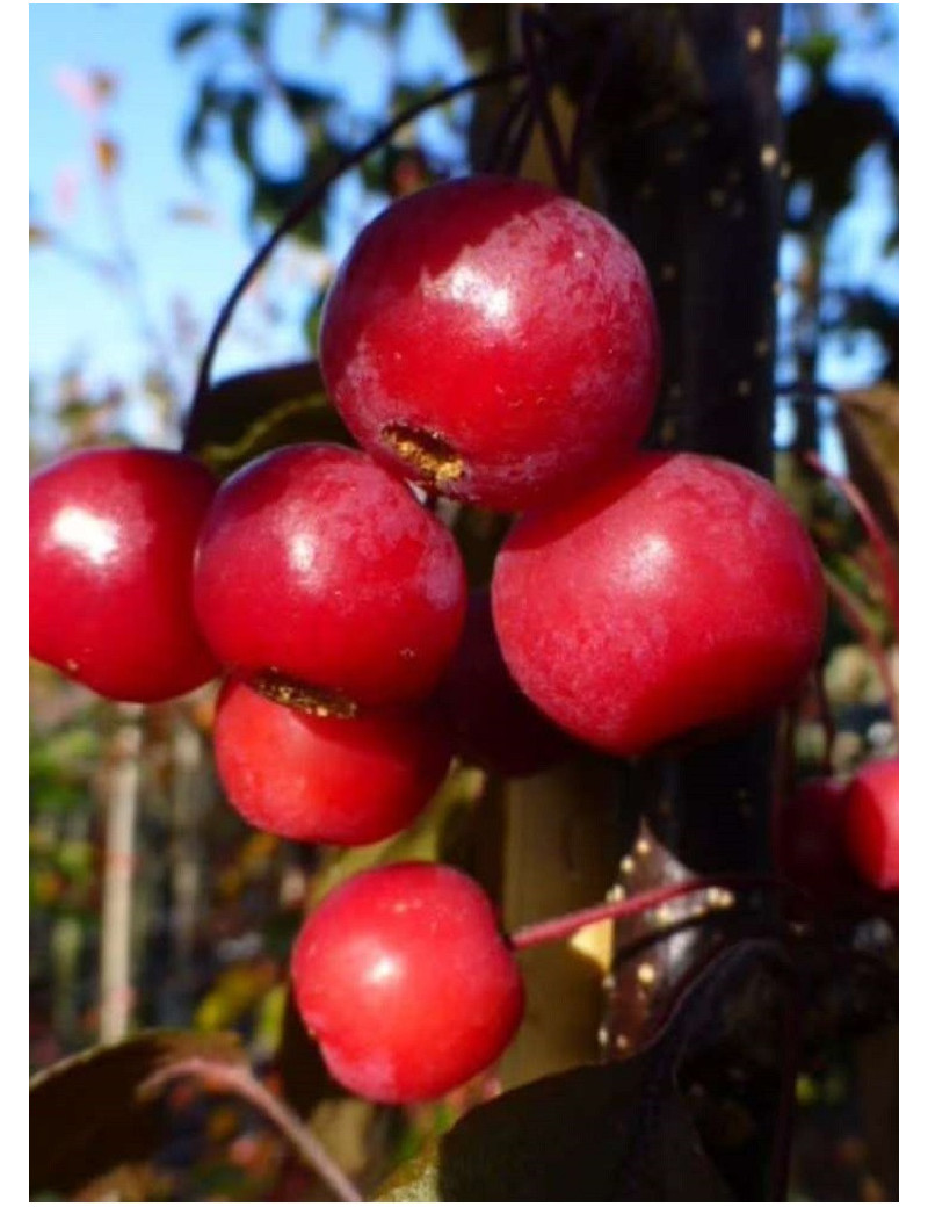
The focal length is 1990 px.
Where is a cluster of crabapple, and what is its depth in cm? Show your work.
Pixel: (385, 611)
Endpoints: (298, 1002), (580, 206)
Apparent size = √((580 − 298)² + (1002 − 206)²) = 844 px
Real size ≈ 7.1 cm
Depth = focal length × real size / apparent size = 1990 × 7.1 / 844 = 16.7 cm
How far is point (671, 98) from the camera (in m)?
0.20
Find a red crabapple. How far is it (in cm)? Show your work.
Pixel: (491, 340)
Endpoints: (330, 295), (655, 387)
Apparent size = √((655 − 330)² + (387 − 295)²) = 338 px
Real size ≈ 2.7 cm
Depth = focal length × real size / apparent size = 1990 × 2.7 / 338 = 15.9 cm
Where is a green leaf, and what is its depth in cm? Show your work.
Pixel: (107, 1106)
Endpoints: (29, 1164), (237, 1035)
Apparent size = √((237 − 29)² + (1164 − 1035)²) = 245 px
Real size ≈ 2.6 cm
Depth = focal length × real size / apparent size = 1990 × 2.6 / 245 = 21.1 cm
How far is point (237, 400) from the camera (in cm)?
23.3
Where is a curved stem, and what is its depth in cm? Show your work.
Pixel: (319, 195)
Endpoints: (185, 446), (517, 62)
Apparent size = √((517 − 185)² + (446 − 62)²) = 508 px
Real size ≈ 4.8 cm
Depth = focal length × real size / apparent size = 1990 × 4.8 / 508 = 18.8 cm
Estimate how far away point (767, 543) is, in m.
0.17
